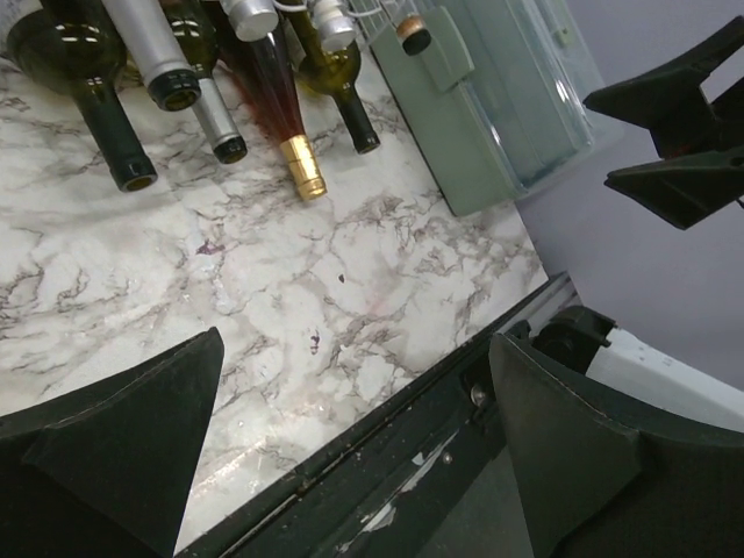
(1) am i left of the gold cap at 298,150
Answer yes or no.
Solution: No.
(2) Please find the distance between the black-necked bottle at 65,45 and the gripper's fingertips. [m] A rough figure will do. Number only.
Solution: 0.32
(3) What forward distance along the approach axis separates the fingertips from the gold cap at 298,150 in m? A rough figure will do. Number only.
Solution: 0.32
